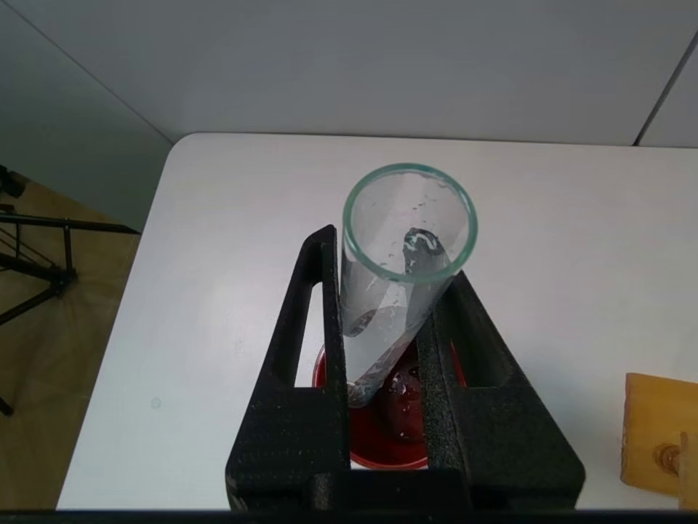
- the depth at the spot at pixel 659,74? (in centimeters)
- 26.5 centimeters
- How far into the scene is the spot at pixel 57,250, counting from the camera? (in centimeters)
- 145.7 centimeters
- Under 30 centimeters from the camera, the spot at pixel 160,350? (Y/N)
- N
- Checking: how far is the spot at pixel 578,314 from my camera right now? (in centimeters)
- 31.4 centimeters
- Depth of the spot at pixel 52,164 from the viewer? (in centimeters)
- 65.7 centimeters
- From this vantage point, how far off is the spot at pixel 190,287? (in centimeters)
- 39.7 centimeters
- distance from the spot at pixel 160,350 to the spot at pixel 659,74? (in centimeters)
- 39.5 centimeters
